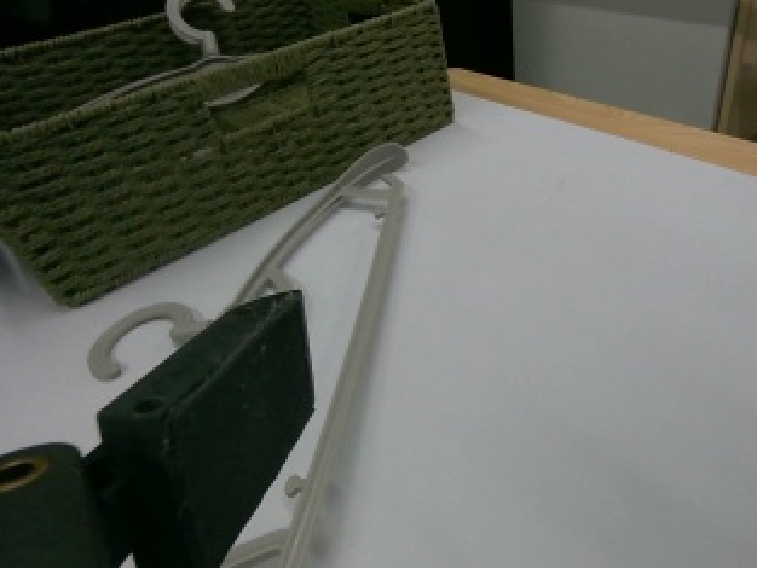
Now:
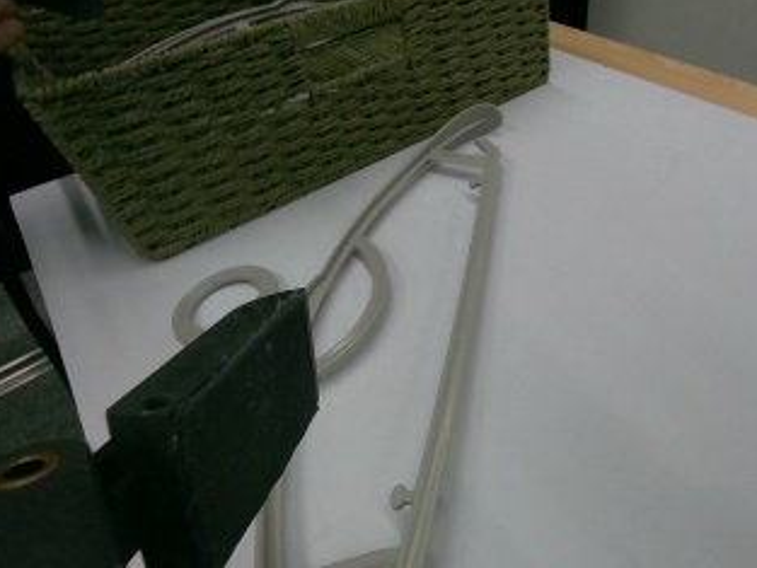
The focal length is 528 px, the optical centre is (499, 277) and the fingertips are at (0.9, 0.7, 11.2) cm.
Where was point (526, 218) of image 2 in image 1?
[426, 241]
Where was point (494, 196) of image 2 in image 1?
[397, 224]
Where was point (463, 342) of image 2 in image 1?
[359, 349]
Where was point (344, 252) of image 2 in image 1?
[257, 283]
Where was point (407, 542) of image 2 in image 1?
[296, 523]
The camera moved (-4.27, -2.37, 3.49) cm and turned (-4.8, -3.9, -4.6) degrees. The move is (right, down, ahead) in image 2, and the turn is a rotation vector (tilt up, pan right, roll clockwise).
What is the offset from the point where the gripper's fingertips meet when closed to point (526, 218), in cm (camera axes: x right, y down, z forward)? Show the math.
Match in image 1: (426, 241)
Lens distortion: small
Corrected for the turn = (426, 241) rotated by (4.8, 3.9, 4.6) degrees = (467, 192)
Shift in x = 467 − 526 = -59 px
Pixels from centre = 467 − 499 = -32 px
Depth = (focal length × move right − pixels from centre × move ahead) ÷ shift = (528 × (-4.27) − (-32) × 3.49) ÷ (-59) = (-2254.56 − (-111.68)) ÷ (-59) = -2142.88 ÷ (-59) = 36.3 cm
Right of the camera = (x − centre x) × depth ÷ focal length = (526 − 499) × 36.3 ÷ 528 = 1.9 cm
Down from the camera = (y − centre y) × depth ÷ focal length = (218 − 277) × 36.3 ÷ 528 = -4.1 cm
From the fingertips = (right, down, depth) − fingertips = (1.9, -4.1, 36.3) − (0.9, 0.7, 11.2) = (1.0, -4.8, 25.1) cm
Would closing now pinch that exact spot? no
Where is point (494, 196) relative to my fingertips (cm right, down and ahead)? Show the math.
Match in image 1: (397, 224)
Lens distortion: small
Corrected for the turn = (397, 224) rotated by (4.8, 3.9, 4.6) degrees = (439, 173)
Shift in x = 439 − 494 = -55 px
Pixels from centre = 439 − 499 = -60 px
Depth = (focal length × move right − pixels from centre × move ahead) ÷ shift = (528 × (-4.27) − (-60) × 3.49) ÷ (-55) = (-2254.56 − (-209.4)) ÷ (-55) = -2045.16 ÷ (-55) = 37.2 cm
Right of the camera = (x − centre x) × depth ÷ focal length = (494 − 499) × 37.2 ÷ 528 = -0.4 cm
Down from the camera = (y − centre y) × depth ÷ focal length = (196 − 277) × 37.2 ÷ 528 = -5.7 cm
From the fingertips = (right, down, depth) − fingertips = (-0.4, -5.7, 37.2) − (0.9, 0.7, 11.2) = (-1.3, -6.4, 26.0) cm
Would closing now pinch that exact spot? no
